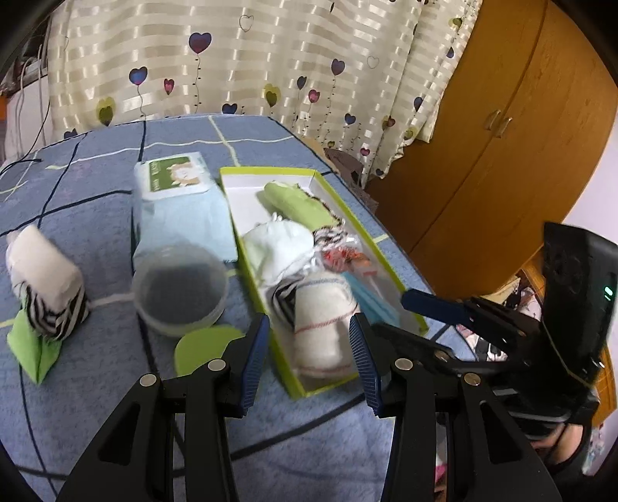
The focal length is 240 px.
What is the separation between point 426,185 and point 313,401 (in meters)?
0.989

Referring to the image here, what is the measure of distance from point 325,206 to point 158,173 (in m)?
0.190

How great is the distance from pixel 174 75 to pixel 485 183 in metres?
1.076

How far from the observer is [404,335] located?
0.120m

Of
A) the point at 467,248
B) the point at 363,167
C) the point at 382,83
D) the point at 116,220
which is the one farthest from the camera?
the point at 363,167

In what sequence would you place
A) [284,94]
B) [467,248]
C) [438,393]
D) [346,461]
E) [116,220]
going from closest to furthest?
[438,393]
[346,461]
[116,220]
[284,94]
[467,248]

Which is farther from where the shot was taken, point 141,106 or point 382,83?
point 382,83

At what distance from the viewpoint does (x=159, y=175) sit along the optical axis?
0.188 meters

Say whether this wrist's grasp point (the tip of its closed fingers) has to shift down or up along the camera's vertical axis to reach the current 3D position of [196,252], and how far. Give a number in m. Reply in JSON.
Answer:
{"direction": "up", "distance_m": 0.040}

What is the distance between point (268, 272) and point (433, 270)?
986mm

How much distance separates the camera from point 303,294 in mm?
179

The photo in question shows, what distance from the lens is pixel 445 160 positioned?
79.6 cm

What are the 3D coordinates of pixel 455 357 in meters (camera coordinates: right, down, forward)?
(0.076, 0.050, 0.097)

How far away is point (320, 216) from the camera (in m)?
0.257

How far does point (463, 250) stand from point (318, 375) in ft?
3.048

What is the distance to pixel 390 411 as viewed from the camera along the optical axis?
6.3 cm

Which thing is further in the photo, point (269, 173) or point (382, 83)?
point (382, 83)

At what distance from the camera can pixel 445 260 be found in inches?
35.92

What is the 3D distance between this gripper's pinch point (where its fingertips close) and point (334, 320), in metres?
0.042

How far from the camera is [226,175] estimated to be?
29.0 centimetres

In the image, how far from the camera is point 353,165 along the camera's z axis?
0.943 metres

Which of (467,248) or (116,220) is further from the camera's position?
(467,248)

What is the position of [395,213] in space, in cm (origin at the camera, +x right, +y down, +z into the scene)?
(42.1, -21.6, 106.3)

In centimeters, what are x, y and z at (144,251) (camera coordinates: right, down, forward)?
(-13.6, -0.6, 16.6)

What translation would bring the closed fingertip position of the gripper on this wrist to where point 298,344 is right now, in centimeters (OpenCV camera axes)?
(-0.6, 2.9, 3.9)

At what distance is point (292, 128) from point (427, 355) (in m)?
0.789

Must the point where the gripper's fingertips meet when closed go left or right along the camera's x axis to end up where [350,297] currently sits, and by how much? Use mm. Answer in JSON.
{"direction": "right", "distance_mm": 34}
